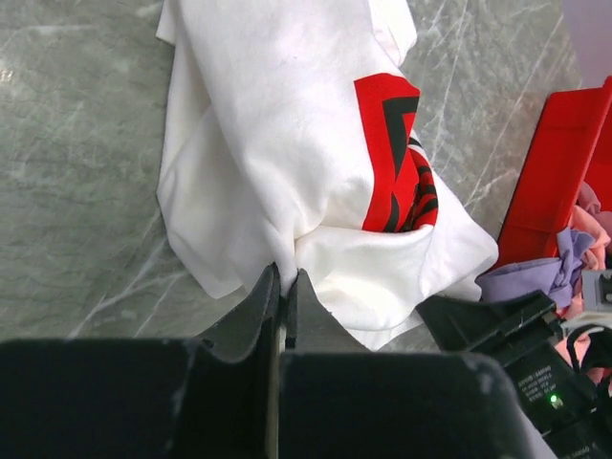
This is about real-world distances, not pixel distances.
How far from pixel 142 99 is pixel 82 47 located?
3.2cm

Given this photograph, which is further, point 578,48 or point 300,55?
point 578,48

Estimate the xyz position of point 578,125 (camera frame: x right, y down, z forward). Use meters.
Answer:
(0.358, -0.139, 0.485)

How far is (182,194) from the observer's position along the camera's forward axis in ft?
0.644

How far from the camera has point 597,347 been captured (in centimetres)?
44.8

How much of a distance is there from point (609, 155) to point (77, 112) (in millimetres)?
800

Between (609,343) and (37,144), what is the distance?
22.89 inches

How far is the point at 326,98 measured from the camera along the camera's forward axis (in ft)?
0.482

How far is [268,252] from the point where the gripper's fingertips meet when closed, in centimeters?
1.3

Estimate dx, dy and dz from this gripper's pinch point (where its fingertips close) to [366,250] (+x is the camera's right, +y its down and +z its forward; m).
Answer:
(0.032, -0.010, 0.010)

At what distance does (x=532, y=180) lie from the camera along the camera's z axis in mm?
512

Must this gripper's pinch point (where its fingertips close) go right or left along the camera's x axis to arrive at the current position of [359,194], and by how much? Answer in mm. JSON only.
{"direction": "right", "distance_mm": 27}

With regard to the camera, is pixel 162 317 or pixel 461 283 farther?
pixel 461 283

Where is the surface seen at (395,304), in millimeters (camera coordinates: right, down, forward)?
(45, 36, 187)

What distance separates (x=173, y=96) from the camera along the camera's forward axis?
192 mm

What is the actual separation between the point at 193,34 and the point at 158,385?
169 millimetres

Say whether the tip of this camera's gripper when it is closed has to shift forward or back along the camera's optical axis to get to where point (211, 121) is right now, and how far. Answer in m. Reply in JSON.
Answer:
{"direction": "forward", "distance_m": 0.041}

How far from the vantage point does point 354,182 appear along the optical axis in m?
0.144

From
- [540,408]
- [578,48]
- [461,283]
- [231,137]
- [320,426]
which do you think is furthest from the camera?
[578,48]

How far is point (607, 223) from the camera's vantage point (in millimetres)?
481

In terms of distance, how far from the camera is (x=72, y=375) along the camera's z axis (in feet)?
0.105

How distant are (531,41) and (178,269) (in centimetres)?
50.0

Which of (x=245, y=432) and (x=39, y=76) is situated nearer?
(x=245, y=432)

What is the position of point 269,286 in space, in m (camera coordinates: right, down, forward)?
(-0.011, 0.017, 0.120)

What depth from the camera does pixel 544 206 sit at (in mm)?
485

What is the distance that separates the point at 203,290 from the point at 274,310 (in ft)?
0.491

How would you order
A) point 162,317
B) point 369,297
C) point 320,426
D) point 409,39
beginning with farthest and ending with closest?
point 409,39 > point 162,317 > point 369,297 > point 320,426
